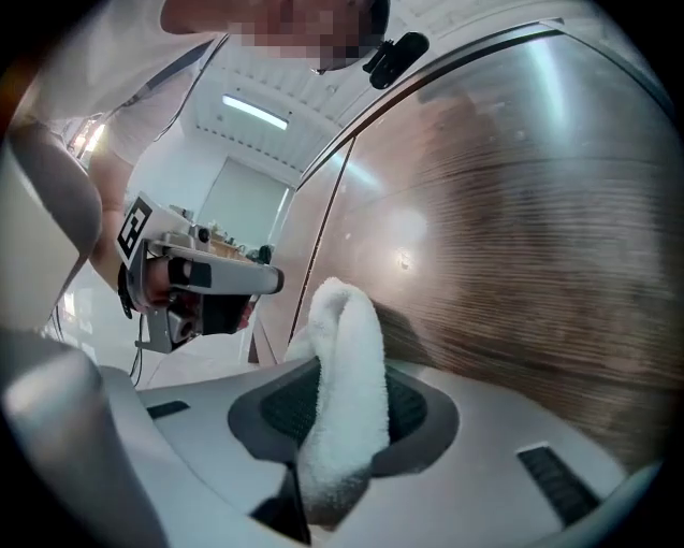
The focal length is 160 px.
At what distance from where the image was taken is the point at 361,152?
213mm

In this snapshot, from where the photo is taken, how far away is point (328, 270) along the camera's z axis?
0.664 feet

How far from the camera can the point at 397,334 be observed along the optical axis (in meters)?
0.100

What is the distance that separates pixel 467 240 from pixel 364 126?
0.302 meters

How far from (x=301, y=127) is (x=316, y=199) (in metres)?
3.532

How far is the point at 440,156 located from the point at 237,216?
4.512 m

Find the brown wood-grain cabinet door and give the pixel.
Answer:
[536, 226]

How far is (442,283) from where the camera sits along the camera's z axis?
83 millimetres

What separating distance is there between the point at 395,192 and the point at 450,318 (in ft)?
0.365

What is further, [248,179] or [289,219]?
[248,179]

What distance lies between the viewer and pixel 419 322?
0.090 meters

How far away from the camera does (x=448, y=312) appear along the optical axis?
0.251 ft

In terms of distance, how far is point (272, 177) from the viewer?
3627mm

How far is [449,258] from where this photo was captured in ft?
0.269

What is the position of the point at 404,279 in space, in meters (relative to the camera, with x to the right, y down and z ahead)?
(0.042, 0.004, 0.105)

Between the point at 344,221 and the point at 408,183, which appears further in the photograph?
the point at 344,221

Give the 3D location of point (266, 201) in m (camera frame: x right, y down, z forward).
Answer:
(-1.920, -1.848, 3.741)

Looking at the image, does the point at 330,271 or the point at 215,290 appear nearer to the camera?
the point at 215,290

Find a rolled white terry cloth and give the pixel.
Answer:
[344,355]
